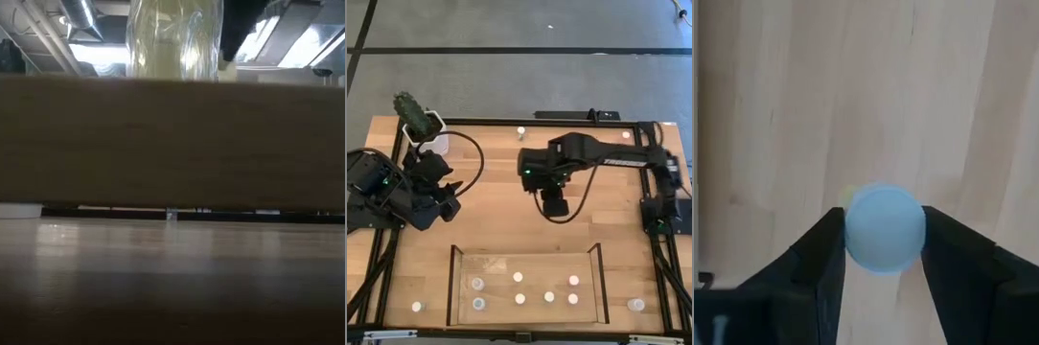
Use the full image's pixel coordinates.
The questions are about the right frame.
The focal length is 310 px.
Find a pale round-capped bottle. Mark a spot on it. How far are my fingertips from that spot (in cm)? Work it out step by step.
Where the fingertips would meet: pixel (881, 223), depth ≈ 10.9 cm
Pale round-capped bottle: pixel (884, 228), depth ≈ 9.0 cm
Forward = object depth − fingertip depth = 9.0 − 10.9 = -1.9 cm
Right of the fingertips ≈ -0.1 cm
Down from the fingertips ≈ -0.2 cm
Straight-line distance = √(forward² + right² + down²) = √((-1.9)² + (-0.1)² + (-0.2)²) = 1.9 cm
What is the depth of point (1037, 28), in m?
0.294
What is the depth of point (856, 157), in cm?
31.3
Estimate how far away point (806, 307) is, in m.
0.053
